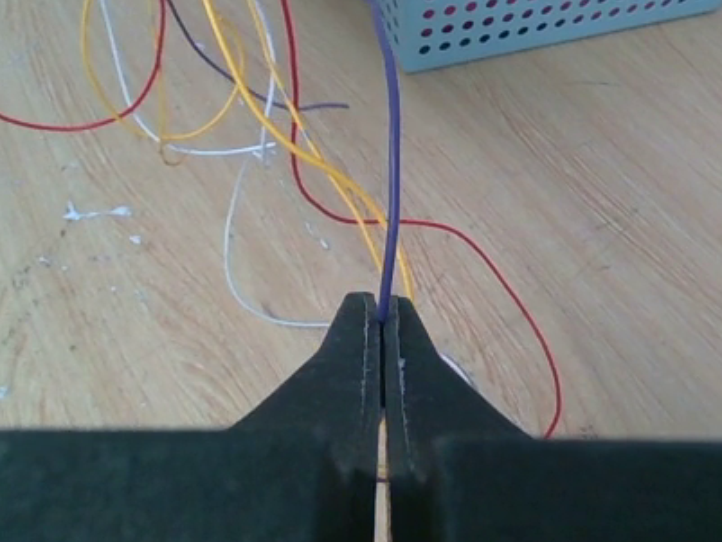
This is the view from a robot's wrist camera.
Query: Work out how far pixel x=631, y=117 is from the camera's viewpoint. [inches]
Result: about 18.6 in
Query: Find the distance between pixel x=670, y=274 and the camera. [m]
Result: about 0.404 m
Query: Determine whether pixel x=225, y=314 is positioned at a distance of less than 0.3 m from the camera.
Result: nope
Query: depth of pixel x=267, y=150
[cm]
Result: about 46.0 cm
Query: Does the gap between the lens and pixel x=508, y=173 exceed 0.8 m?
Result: nope
